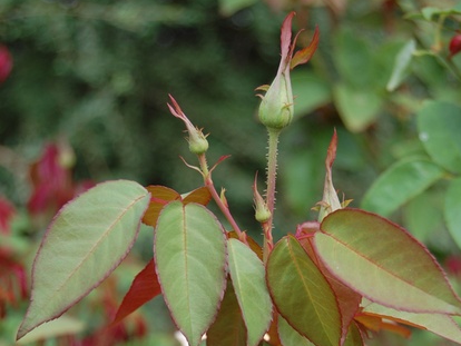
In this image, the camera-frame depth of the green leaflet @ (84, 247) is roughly 34.2 centimetres.
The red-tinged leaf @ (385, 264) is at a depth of 34.6 centimetres.
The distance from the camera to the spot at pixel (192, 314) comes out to 33.7 centimetres.
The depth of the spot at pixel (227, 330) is 37.0 centimetres.
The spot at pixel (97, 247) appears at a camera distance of 34.2 centimetres.
